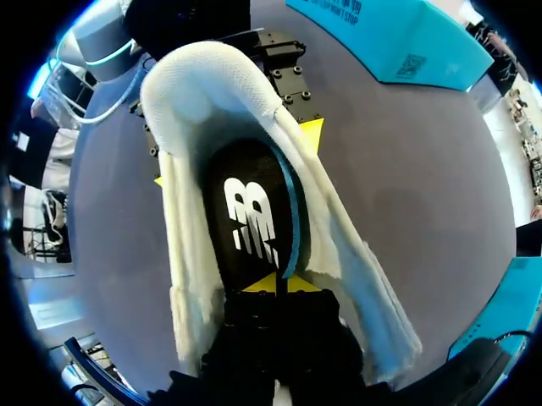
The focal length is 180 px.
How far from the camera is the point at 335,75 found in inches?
6.50

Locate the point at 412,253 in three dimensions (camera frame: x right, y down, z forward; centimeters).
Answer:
(12.8, 4.5, 13.8)

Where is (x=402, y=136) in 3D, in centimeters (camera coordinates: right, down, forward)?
(13.2, -7.9, 15.3)

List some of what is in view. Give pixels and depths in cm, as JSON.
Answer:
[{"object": "black insole", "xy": [255, 224], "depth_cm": 10.1}]

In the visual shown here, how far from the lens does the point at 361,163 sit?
151mm

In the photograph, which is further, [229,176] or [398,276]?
[398,276]

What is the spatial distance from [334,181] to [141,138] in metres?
0.244

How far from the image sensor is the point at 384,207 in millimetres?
145

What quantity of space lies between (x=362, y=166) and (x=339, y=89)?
9.7cm

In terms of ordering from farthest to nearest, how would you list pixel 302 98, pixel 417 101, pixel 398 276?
pixel 417 101 → pixel 398 276 → pixel 302 98

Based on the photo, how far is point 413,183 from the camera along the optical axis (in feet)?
0.480

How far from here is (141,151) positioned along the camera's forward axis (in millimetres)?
164

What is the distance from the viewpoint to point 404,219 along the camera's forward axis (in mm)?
143

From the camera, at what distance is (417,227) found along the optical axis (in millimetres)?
141

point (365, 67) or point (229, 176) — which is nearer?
point (229, 176)

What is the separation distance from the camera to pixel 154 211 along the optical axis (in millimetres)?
153

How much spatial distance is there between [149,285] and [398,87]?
15.56 inches

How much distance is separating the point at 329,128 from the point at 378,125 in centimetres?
5.6
